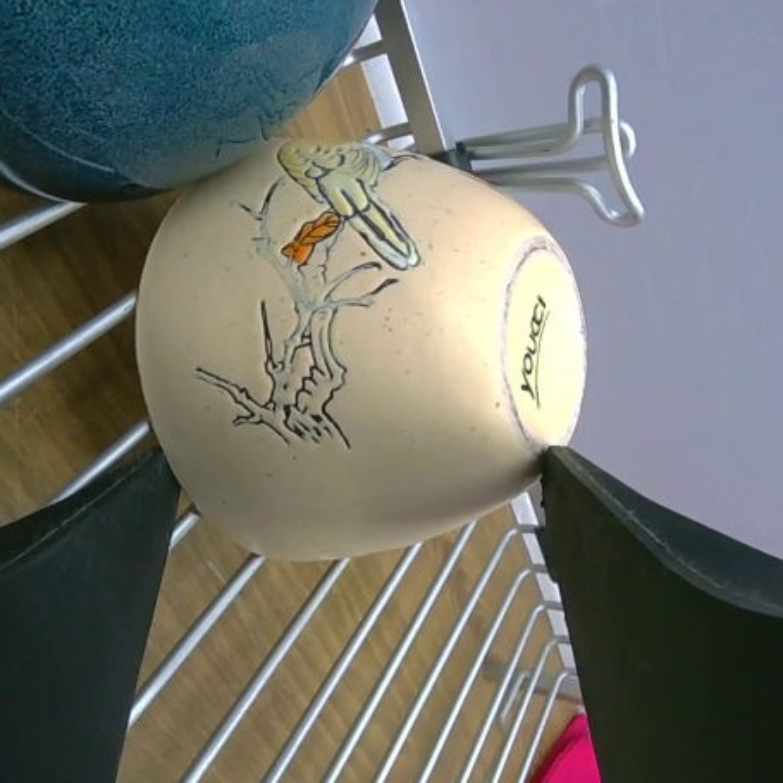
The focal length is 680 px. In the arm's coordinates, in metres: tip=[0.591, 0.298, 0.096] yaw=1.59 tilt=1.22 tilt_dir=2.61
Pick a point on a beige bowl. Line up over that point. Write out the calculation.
Beige bowl: pixel (363, 348)
Going straight down, the gripper lands at: (357, 462)
Gap right in the picture ≈ -0.027 m
Gap up in the picture ≈ 0.022 m
Picture right, in the arm's axes = (cos(yaw), sin(yaw)) = (cos(1.59), sin(1.59)) = (-0.019, 1.000)
Picture up, in the arm's axes = (-sin(yaw), cos(yaw)) = (-1.000, -0.019)
Move = gap right * picture right + gap up * picture up = -0.027 * (-0.019, 1.000) + 0.022 * (-1.000, -0.019) = (-0.021, -0.027) m
New position = tip + move = (0.591, 0.298) + (-0.021, -0.027) = (0.570, 0.271) m
Distance to move = sqrt((-0.021)^2 + (-0.027)^2) = 0.034 m
Lined up before the move (within 0.02 m)? 0.034 >= 0.02, so no
